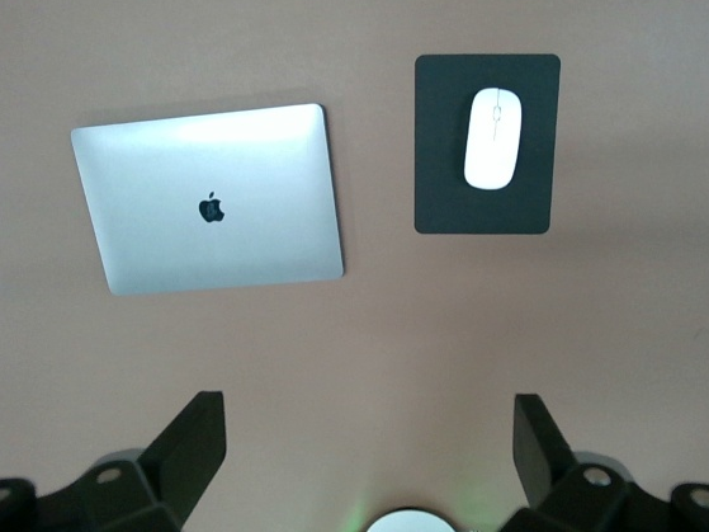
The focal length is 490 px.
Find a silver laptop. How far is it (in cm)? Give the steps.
Location: (216, 201)
Edge pixels: (90, 215), (333, 190)
Span in pixels = √((333 − 90)² + (215 − 190)²) = 244 px
Actual span ≈ 30.7 cm
Depth = focal length × actual span / span in pixels = 490 × 30.7 / 244 = 61.7 cm
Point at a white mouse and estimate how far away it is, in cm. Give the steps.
Location: (495, 119)
Edge pixels: (486, 190), (499, 89)
Span in pixels = √((499 − 486)² + (190 − 89)²) = 102 px
Actual span ≈ 11.3 cm
Depth = focal length × actual span / span in pixels = 490 × 11.3 / 102 = 54.3 cm
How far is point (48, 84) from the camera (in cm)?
57.4
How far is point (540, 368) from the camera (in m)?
0.648
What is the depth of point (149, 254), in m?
0.616
